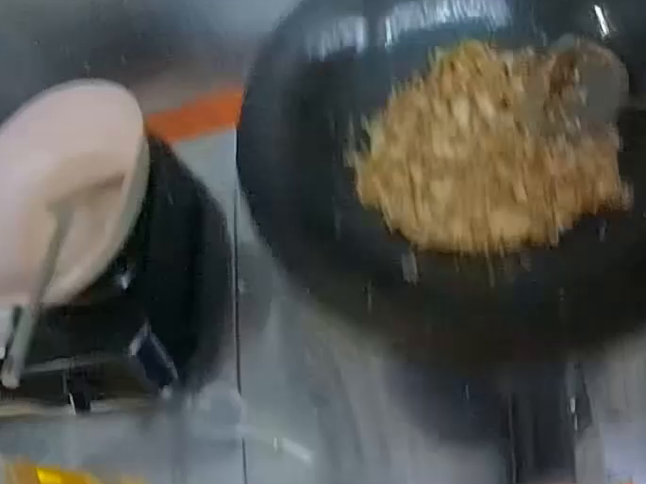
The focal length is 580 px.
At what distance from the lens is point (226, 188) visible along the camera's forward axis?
0.790 meters

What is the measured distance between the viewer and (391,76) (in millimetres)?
514

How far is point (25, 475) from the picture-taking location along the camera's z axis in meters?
0.557

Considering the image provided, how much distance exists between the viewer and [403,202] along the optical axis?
481 millimetres

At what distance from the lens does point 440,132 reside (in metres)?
0.499

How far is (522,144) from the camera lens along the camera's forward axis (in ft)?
1.575

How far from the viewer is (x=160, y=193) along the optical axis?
2.511 feet
